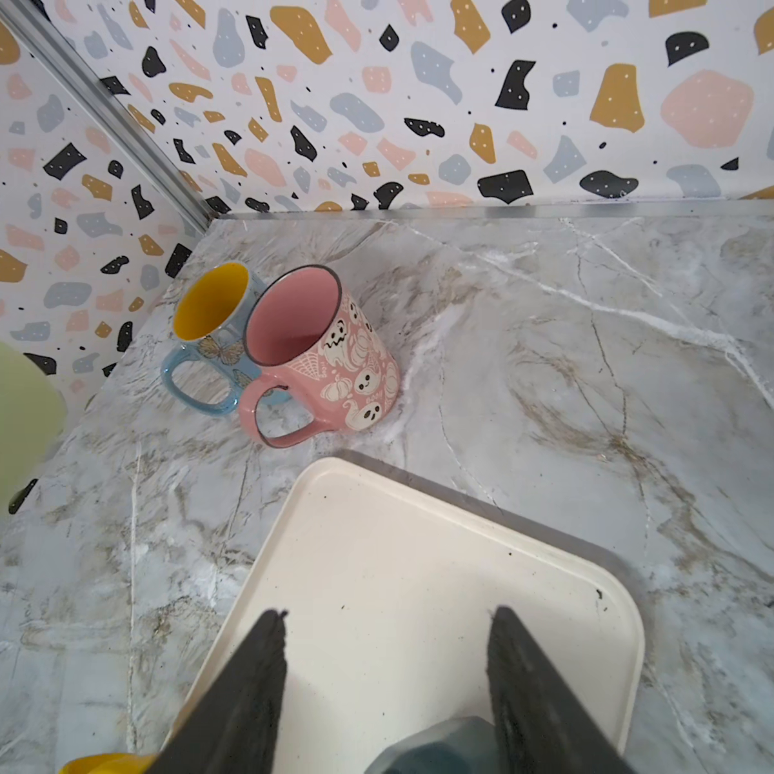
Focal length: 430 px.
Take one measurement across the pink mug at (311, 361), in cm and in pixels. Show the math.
Real size ≈ 12.7 cm
Opposite edges: (291, 271), (327, 430)
Size in pixels = √((327 - 291)² + (430 - 271)²) = 163 px
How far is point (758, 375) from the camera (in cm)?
28.4
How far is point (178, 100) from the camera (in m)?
0.565
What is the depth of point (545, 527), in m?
0.293
